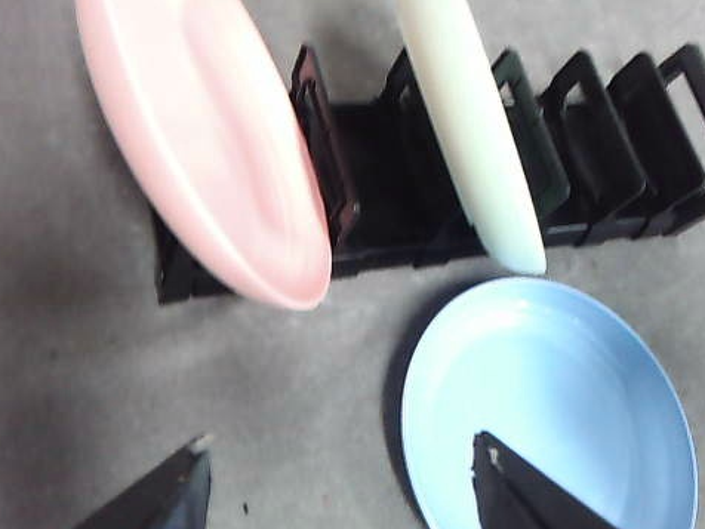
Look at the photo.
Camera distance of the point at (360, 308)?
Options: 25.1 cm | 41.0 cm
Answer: 41.0 cm
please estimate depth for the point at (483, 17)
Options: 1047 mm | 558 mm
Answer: 558 mm
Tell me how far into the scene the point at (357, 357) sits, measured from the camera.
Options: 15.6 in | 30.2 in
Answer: 15.6 in
